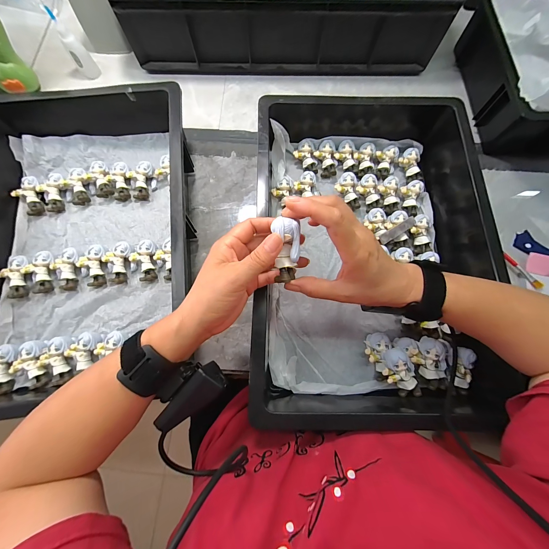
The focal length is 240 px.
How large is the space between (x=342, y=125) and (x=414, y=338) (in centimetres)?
37.4

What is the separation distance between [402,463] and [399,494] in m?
0.025

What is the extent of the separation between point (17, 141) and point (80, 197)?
14.9 centimetres

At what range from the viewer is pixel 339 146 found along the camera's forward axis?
1.353 ft

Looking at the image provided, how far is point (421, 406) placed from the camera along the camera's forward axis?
295 mm

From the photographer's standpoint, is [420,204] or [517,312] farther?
[420,204]

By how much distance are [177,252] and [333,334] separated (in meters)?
0.242

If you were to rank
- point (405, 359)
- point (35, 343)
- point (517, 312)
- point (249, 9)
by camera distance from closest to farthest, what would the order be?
point (517, 312) < point (405, 359) < point (35, 343) < point (249, 9)

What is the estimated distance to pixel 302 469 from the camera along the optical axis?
0.764 ft

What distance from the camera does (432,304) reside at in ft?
0.760

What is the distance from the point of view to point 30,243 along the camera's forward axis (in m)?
0.388

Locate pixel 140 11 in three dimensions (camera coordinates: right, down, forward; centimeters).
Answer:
(-22.0, -43.3, 39.5)

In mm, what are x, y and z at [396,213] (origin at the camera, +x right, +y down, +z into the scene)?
(191, -96, 376)

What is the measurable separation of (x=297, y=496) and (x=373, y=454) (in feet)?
0.261

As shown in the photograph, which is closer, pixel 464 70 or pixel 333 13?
pixel 333 13

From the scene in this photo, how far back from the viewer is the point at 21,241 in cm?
38.3

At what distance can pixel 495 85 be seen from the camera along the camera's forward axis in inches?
15.41

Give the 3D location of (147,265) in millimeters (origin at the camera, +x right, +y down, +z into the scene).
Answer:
(-188, -13, 356)

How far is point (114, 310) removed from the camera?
0.357 m

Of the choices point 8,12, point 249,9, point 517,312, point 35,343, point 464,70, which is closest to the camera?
point 517,312

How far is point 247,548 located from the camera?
174mm

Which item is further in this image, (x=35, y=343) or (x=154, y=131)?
(x=154, y=131)

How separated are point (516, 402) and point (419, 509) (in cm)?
13.9
